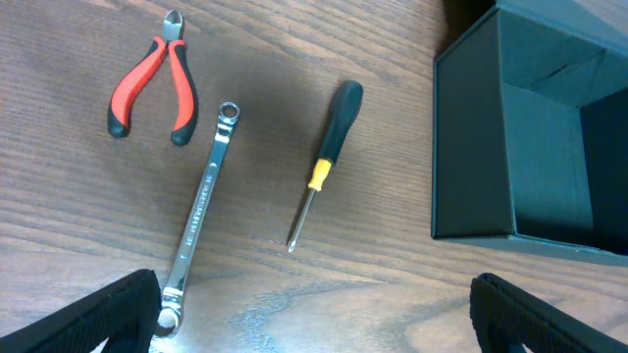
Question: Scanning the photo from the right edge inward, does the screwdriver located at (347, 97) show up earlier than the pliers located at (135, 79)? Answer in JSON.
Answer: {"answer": "yes"}

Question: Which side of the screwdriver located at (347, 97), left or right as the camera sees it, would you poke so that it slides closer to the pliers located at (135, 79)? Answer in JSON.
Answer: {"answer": "right"}

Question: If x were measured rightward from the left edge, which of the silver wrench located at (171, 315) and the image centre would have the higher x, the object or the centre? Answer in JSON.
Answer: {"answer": "the centre"}

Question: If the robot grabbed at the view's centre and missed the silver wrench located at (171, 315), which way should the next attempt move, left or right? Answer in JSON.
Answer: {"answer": "left"}

